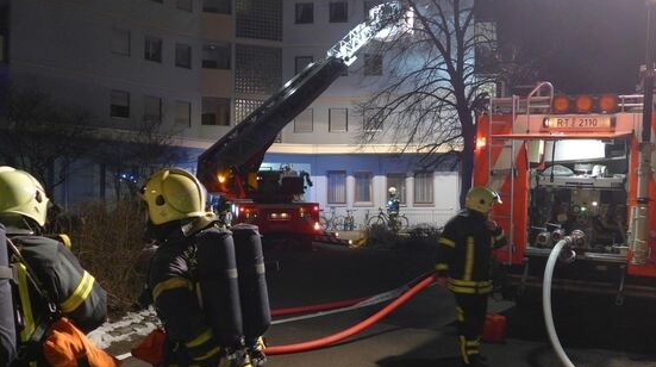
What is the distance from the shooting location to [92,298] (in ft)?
8.19

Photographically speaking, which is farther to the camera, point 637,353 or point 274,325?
point 274,325

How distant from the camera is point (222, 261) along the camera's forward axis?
99.4 inches

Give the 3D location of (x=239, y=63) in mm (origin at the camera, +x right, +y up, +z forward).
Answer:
(-4155, 5640, 29513)

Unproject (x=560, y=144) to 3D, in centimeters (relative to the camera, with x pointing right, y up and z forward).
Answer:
(322, 54, 875)

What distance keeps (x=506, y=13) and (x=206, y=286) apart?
16.9 meters

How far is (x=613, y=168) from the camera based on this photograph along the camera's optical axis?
8413 millimetres

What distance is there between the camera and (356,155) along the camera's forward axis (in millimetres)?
29803

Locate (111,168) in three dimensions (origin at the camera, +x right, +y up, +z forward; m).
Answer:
(-7.89, 0.54, 22.77)

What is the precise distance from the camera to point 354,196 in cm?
3010

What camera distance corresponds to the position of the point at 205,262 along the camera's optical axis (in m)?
2.52

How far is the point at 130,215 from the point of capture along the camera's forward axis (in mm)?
7955

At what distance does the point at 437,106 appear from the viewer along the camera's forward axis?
680 inches

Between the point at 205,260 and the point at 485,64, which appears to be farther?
the point at 485,64

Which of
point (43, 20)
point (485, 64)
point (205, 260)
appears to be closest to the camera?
point (205, 260)

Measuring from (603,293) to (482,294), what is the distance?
6.38 ft

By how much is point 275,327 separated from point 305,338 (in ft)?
2.33

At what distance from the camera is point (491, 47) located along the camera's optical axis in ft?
55.2

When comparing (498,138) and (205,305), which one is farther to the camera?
(498,138)

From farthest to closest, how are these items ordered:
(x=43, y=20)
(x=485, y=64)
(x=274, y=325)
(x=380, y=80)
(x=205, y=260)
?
(x=380, y=80)
(x=43, y=20)
(x=485, y=64)
(x=274, y=325)
(x=205, y=260)

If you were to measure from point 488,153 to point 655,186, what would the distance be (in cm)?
177

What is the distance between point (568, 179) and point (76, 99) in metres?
20.3

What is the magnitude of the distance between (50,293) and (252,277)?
81 cm
